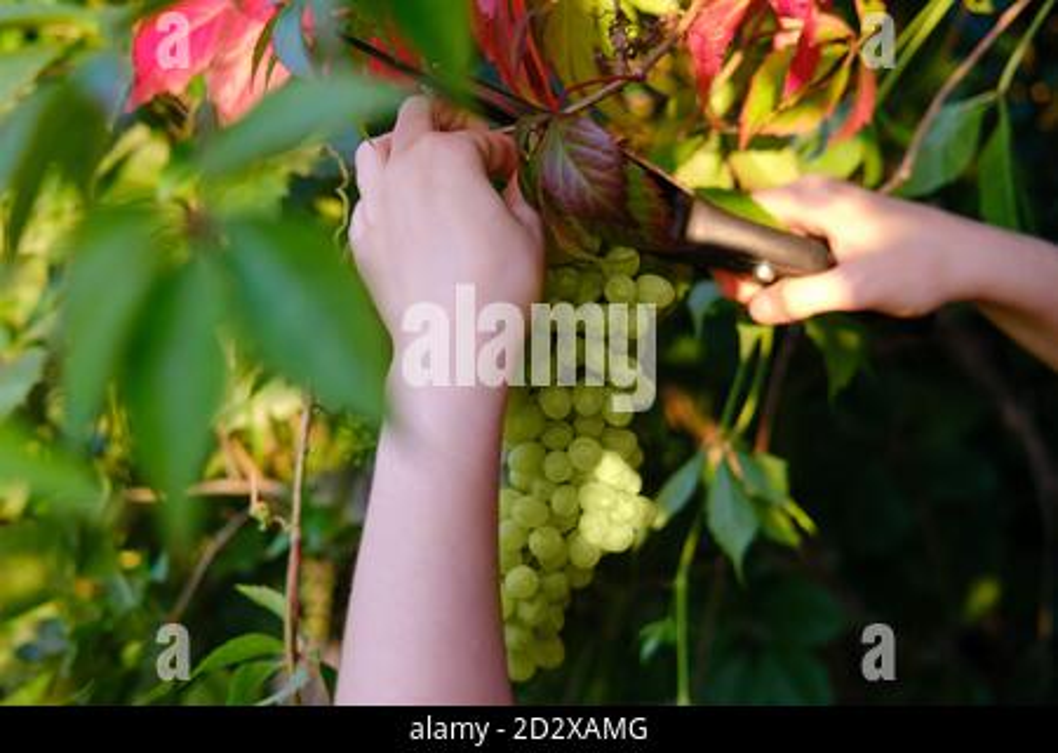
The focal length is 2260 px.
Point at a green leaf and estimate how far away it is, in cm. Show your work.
Location: (177, 387)
Endpoints: (170, 544), (186, 264)
Span in the image = √((186 - 170)² + (544 - 264)²) = 280 px
Real span ≈ 8.7 cm
Depth = focal length · real span / span in the image = 2260 · 8.7 / 280 = 70.2 cm
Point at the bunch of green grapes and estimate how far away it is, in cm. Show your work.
Location: (570, 478)
Endpoints: (523, 681), (621, 248)
Span in the image = √((621 - 523)² + (681 - 248)²) = 444 px
Real span ≈ 21.3 cm
Depth = focal length · real span / span in the image = 2260 · 21.3 / 444 = 108.4 cm
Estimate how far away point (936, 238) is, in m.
1.231
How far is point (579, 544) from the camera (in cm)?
109.0
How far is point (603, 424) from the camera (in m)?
1.091
